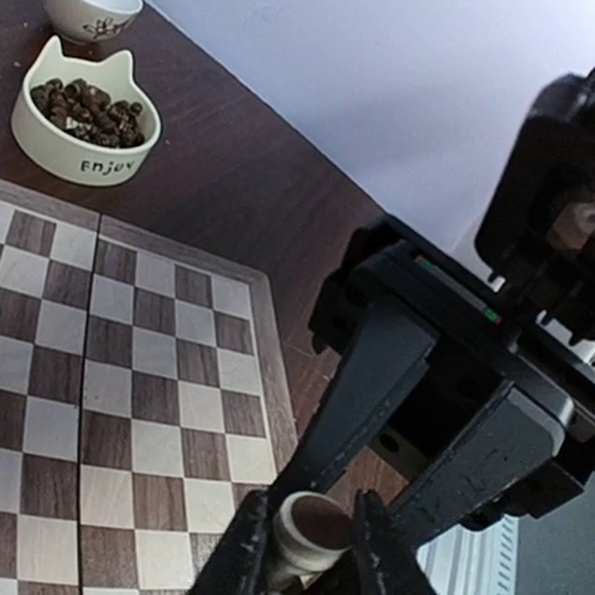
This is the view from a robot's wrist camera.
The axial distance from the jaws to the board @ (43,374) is 120 millimetres.
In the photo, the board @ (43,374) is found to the left of the gripper.
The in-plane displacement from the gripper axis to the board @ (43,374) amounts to 140 millimetres to the left and 66 millimetres down.
